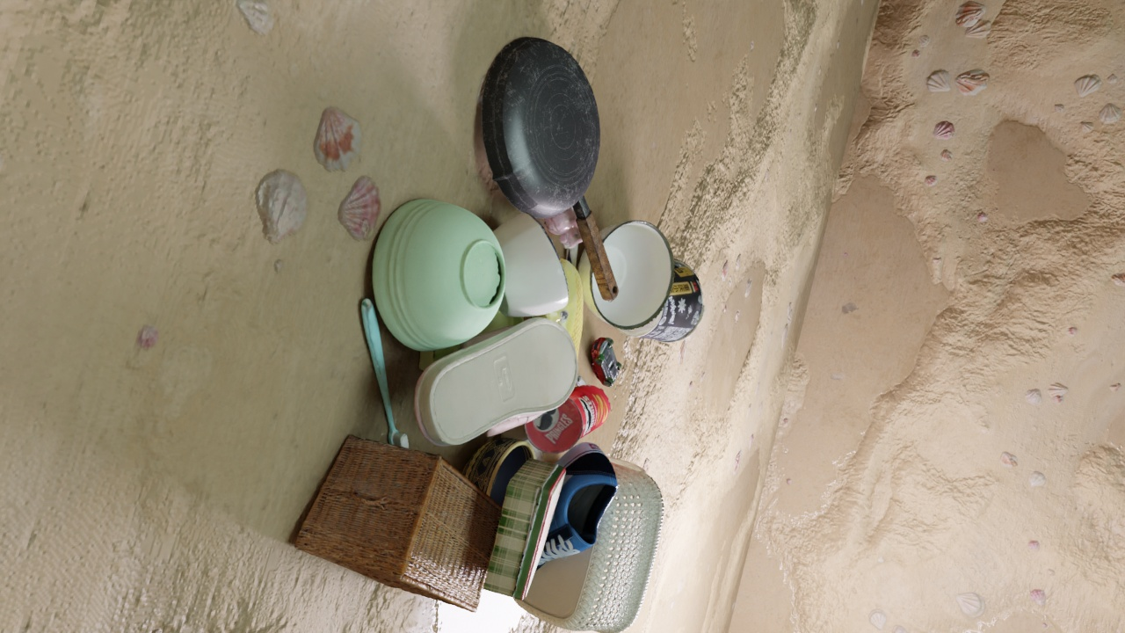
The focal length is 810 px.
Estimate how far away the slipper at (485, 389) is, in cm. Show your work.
Opposite edges: (414, 412), (576, 353)
Real span across the line of sight ≈ 18.2 cm
Apparent span = √((576 - 414)² + (412 - 353)²) = 172 px
Distance = focal length · real span / apparent span = 810 · 18.2 / 172 = 85.7 cm
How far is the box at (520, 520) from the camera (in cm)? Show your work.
Opposite edges: (542, 461), (502, 594)
Real span across the line of sight ≈ 15.1 cm
Apparent span = √((542 - 502)² + (594 - 461)²) = 139 px
Distance = focal length · real span / apparent span = 810 · 15.1 / 139 = 88.0 cm
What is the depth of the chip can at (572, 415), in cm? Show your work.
Opposite edges: (534, 446), (606, 393)
Real span across the line of sight ≈ 11.8 cm
Apparent span = √((606 - 534)² + (446 - 393)²) = 89 px
Distance = focal length · real span / apparent span = 810 · 11.8 / 89 = 107.4 cm
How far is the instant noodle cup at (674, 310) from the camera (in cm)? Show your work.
Opposite edges: (688, 265), (639, 338)
Real span across the line of sight ≈ 13.7 cm
Apparent span = √((688 - 639)² + (338 - 265)²) = 88 px
Distance = focal length · real span / apparent span = 810 · 13.7 / 88 = 126.1 cm
